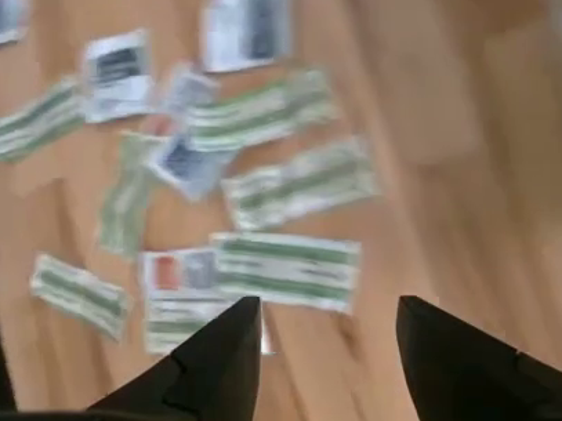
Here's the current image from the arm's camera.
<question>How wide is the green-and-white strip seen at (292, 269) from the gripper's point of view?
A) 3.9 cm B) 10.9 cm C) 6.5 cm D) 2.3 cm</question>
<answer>A</answer>
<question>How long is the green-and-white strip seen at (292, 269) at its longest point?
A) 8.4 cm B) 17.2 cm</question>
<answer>A</answer>
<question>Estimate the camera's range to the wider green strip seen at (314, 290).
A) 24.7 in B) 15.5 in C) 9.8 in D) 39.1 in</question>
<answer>C</answer>
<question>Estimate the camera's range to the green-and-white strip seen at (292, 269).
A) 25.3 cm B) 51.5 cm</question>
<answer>A</answer>
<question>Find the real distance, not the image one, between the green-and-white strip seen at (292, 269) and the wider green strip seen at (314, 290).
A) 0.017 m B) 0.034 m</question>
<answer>A</answer>
